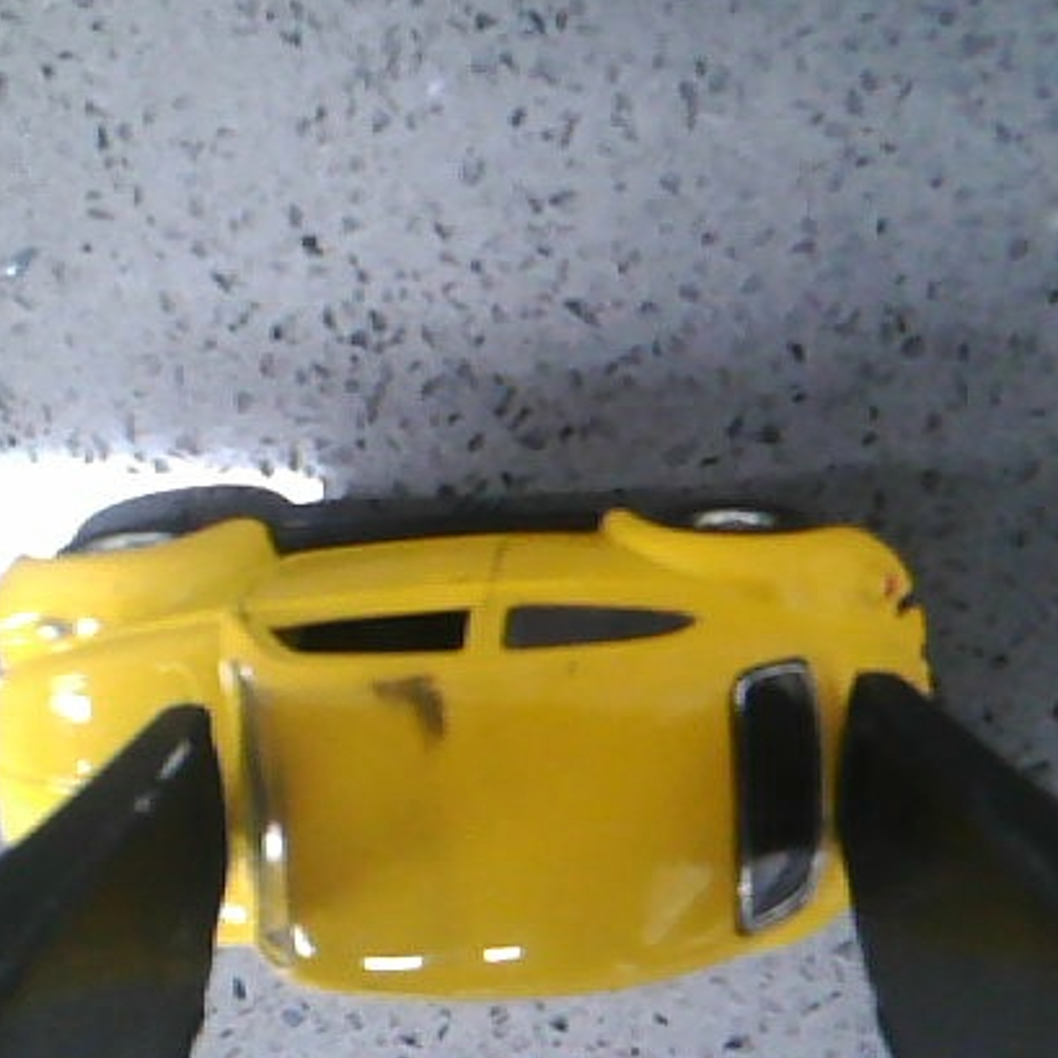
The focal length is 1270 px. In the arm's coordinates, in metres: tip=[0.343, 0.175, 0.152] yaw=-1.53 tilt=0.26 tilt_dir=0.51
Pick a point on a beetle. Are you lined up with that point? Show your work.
Beetle: pixel (505, 754)
Where the gripper would land: (552, 788)
Offset right in the picture ≈ -0.004 m
Offset up in the picture ≈ 0.003 m
Picture right, in the arm's axes = (cos(yaw), sin(yaw)) = (cos(-1.53), sin(-1.53)) = (0.041, -0.999)
Picture up, in the arm's axes = (-sin(yaw), cos(yaw)) = (0.999, 0.041)
Move = offset right × picture right + offset up × picture up = -0.004 × (0.041, -0.999) + 0.003 × (0.999, 0.041) = (0.003, 0.004) m
New position = tip + move = (0.343, 0.175) + (0.003, 0.004) = (0.346, 0.179) m
Distance to move = √(0.003² + 0.004²) = 0.005 m
Lined up (within 0.02 m)? 0.005 < 0.02, so yes
